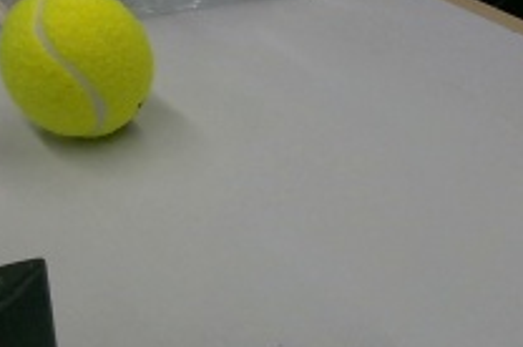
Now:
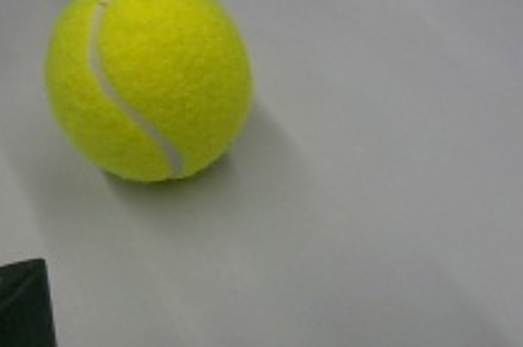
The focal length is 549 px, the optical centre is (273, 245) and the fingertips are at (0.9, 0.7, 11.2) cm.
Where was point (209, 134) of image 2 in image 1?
[125, 87]
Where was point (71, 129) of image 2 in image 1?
[19, 86]
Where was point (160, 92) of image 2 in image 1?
[87, 49]
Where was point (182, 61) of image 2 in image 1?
[102, 30]
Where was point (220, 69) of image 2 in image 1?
[129, 40]
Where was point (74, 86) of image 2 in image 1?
[23, 49]
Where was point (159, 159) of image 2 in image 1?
[88, 105]
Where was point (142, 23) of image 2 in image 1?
[73, 5]
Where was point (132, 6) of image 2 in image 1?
out of view
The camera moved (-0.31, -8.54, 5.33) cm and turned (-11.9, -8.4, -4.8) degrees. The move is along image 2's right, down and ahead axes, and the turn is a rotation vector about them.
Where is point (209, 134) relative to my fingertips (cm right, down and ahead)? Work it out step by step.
In image 1: (125, 87)
Lens distortion: small
Corrected for the turn = (125, 87) rotated by (11.9, 8.4, 4.8) degrees = (219, -49)
Disparity in y = -49 − 134 = -183 px
Pixels from centre = -49 − 245 = -294 px
Depth = (focal length × move down − pixels from centre × move ahead) ÷ disparity = (549 × (-8.54) − (-294) × 5.33) ÷ (-183) = (-4688.46 − (-1567.02)) ÷ (-183) = -3121.44 ÷ (-183) = 17.1 cm
Right of the camera = (x − centre x) × depth ÷ focal length = (209 − 273) × 17.1 ÷ 549 = -2.0 cm
Down from the camera = (y − centre y) × depth ÷ focal length = (134 − 245) × 17.1 ÷ 549 = -3.5 cm
From the fingertips = (right, down, depth) − fingertips = (-2.0, -3.5, 17.1) − (0.9, 0.7, 11.2) = (-2.9, -4.2, 5.9) cm
Would closing now pinch that exact spot? no
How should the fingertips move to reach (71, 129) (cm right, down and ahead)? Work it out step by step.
In image 1: (19, 86)
Lens distortion: small
Corrected for the turn = (19, 86) rotated by (11.9, 8.4, 4.8) degrees = (113, -53)
Disparity in y = -53 − 129 = -182 px
Pixels from centre = -53 − 245 = -298 px
Depth = (focal length × move down − pixels from centre × move ahead) ÷ disparity = (549 × (-8.54) − (-298) × 5.33) ÷ (-182) = (-4688.46 − (-1588.34)) ÷ (-182) = -3100.12 ÷ (-182) = 17.0 cm
Right of the camera = (x − centre x) × depth ÷ focal length = (71 − 273) × 17.0 ÷ 549 = -6.3 cm
Down from the camera = (y − centre y) × depth ÷ focal length = (129 − 245) × 17.0 ÷ 549 = -3.6 cm
From the fingertips = (right, down, depth) − fingertips = (-6.3, -3.6, 17.0) − (0.9, 0.7, 11.2) = (-7.2, -4.3, 5.8) cm
Would closing now pinch that exact spot? no
